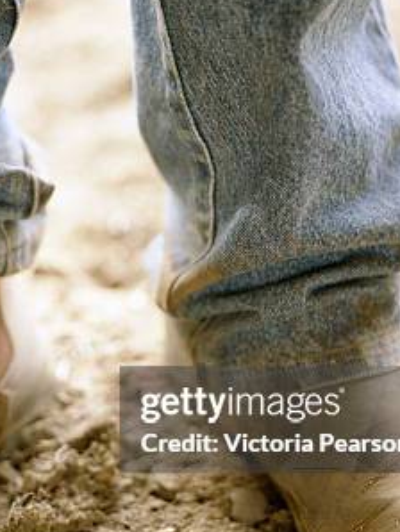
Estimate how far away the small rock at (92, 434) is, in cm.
103.2
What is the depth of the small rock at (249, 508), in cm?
94.3
